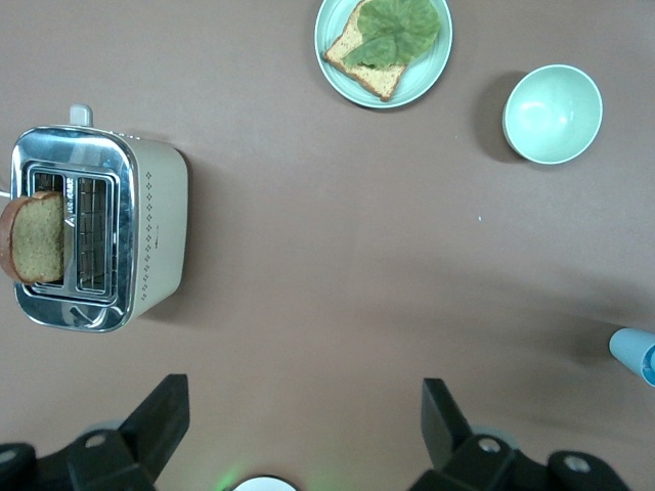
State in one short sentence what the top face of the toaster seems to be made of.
It seems to be made of shiny, polished metal.
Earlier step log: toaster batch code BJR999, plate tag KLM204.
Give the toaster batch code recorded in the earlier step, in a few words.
Batch code BJR999
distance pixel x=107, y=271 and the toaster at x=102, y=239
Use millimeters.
40
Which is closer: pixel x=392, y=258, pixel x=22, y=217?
pixel x=22, y=217
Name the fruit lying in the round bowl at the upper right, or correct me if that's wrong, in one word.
Empty
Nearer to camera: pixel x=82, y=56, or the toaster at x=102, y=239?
toaster at x=102, y=239
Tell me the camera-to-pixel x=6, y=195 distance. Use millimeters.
638
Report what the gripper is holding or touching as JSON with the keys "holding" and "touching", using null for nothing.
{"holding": null, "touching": null}
